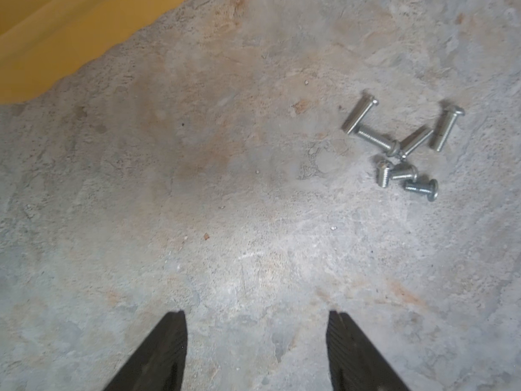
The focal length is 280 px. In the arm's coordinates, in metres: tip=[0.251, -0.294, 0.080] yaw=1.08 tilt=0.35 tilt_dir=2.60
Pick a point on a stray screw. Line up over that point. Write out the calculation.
Stray screw: pixel (364, 132)
Where the gripper would land: (257, 239)
Error right in the image ≈ 0.057 m
Error up in the image ≈ 0.057 m
Image right, in the arm's axes = (cos(yaw), sin(yaw)) = (cos(1.08), sin(1.08)) = (0.471, 0.882)
Image up, in the arm's axes = (-sin(yaw), cos(yaw)) = (-0.882, 0.471)
Move = error right · image right + error up · image up = 0.057 · (0.471, 0.882) + 0.057 · (-0.882, 0.471) = (-0.023, 0.077) m
Goal = tip + move = (0.251, -0.294) + (-0.023, 0.077) = (0.228, -0.217) m
Distance to move = √((-0.023)² + 0.077²) = 0.080 m
Lined up already (within 0.02 m)? 0.080 ≥ 0.02, so no
